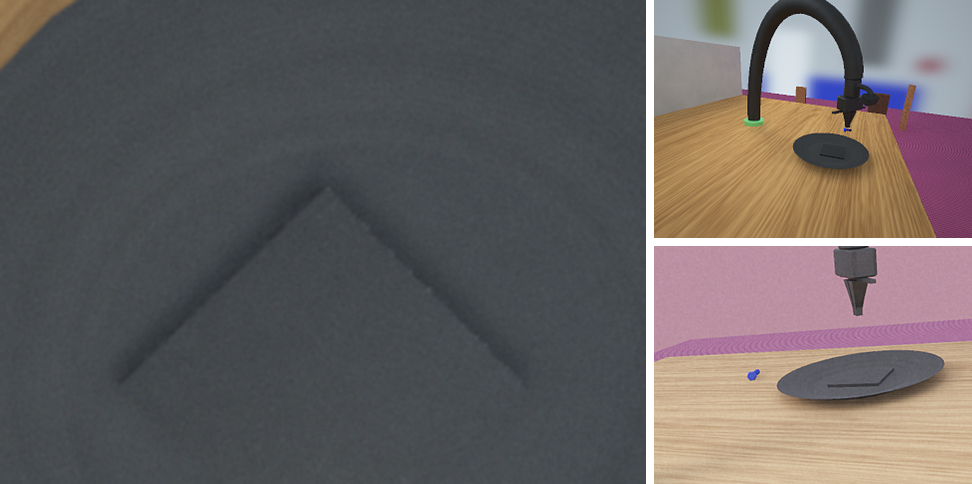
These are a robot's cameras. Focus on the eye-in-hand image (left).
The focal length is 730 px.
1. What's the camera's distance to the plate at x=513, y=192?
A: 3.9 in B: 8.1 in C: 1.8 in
B
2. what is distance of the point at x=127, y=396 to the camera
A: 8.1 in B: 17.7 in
A
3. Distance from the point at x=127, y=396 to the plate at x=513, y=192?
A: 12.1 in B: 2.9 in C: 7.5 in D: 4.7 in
D
